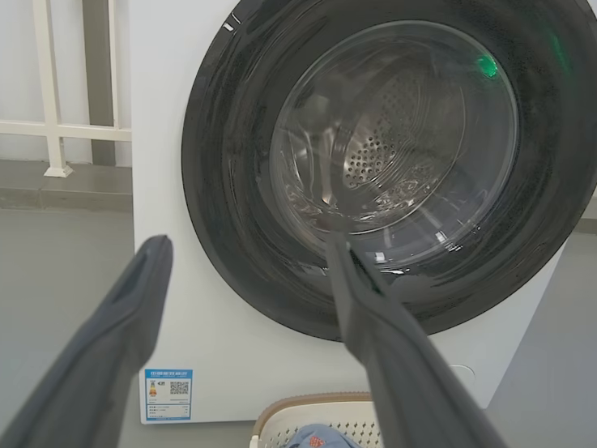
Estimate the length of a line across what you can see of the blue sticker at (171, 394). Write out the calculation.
True size ≈ 6.0 cm
Opposite edges: (145, 394), (191, 394)
Size in pixels = 191 - 145 = 46 px
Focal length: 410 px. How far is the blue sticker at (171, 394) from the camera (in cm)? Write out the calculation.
Distance = focal length * true size / size in pixels = 410 * 6.0 / 46 = 53.5 cm
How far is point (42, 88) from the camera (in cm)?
97.7
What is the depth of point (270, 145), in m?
0.421
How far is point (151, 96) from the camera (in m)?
0.385
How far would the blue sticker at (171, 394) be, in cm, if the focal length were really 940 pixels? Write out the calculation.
Distance = focal length * true size / size in pixels = 940 * 6.0 / 46 = 122.6 cm
